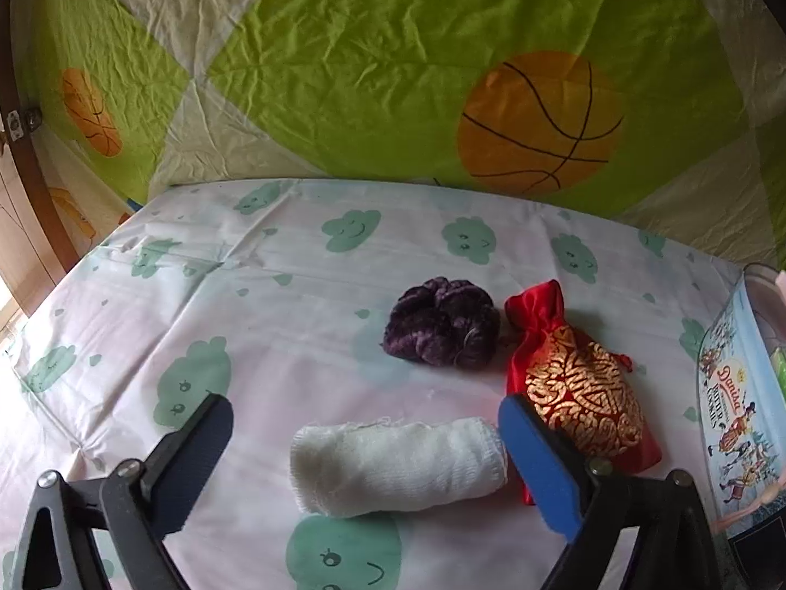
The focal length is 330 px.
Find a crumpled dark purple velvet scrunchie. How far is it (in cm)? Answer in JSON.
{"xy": [443, 329], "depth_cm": 14.8}
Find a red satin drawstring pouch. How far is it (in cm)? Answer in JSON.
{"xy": [576, 395], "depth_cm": 11.6}
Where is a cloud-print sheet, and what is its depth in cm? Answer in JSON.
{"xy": [277, 313], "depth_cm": 20.4}
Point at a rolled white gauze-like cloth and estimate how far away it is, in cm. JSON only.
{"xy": [397, 465], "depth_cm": 10.4}
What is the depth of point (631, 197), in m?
0.25
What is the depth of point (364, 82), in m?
0.23
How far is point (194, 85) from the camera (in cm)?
25.0
